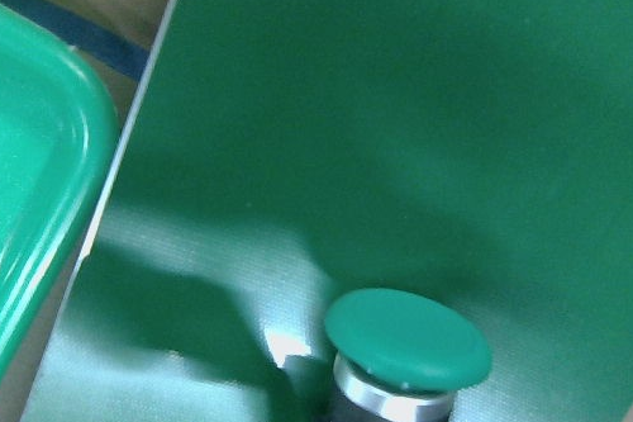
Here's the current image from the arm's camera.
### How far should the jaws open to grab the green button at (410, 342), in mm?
37 mm.

